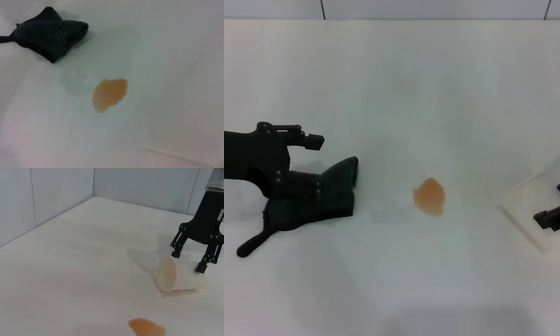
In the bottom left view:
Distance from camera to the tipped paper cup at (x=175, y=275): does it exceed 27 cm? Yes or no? yes
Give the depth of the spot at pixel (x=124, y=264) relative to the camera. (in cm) 49.6 cm
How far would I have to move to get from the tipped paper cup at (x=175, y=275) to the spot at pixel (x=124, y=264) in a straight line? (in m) 0.130 m
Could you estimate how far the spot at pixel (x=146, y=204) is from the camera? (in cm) 88.5 cm
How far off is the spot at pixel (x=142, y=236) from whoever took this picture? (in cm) 64.0 cm
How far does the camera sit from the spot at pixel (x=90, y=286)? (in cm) 41.7 cm
